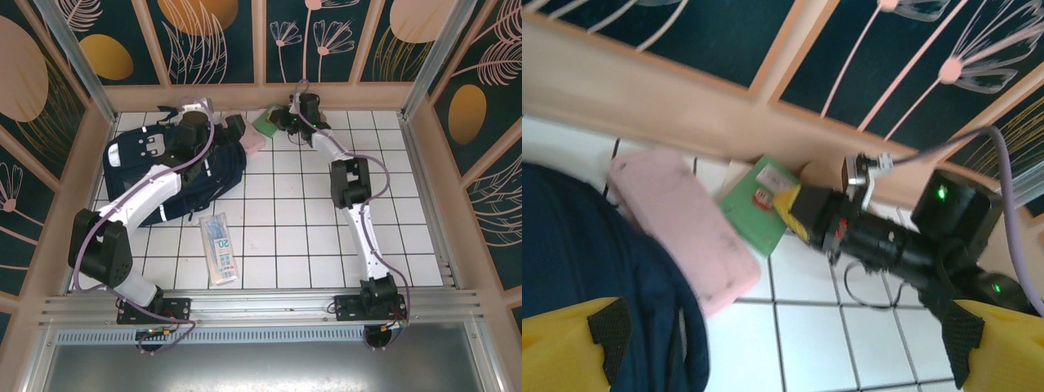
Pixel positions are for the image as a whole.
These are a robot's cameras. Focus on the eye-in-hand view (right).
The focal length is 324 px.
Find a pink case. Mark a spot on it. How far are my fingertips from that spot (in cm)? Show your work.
Where the fingertips would meet: at (786, 315), depth: about 9.4 cm
Pink case: at (677, 228), depth: about 34.5 cm
Forward = object depth - fingertip depth = 34.5 - 9.4 = 25.1 cm
Right of the fingertips: about -11.3 cm
Down from the fingertips: about -0.1 cm
Distance = sqrt(forward^2 + right^2 + down^2) = sqrt(25.1^2 + (-11.3)^2 + (-0.1)^2) = 27.5 cm
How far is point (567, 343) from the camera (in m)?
0.07
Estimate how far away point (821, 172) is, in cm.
52.7
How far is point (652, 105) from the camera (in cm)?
40.4
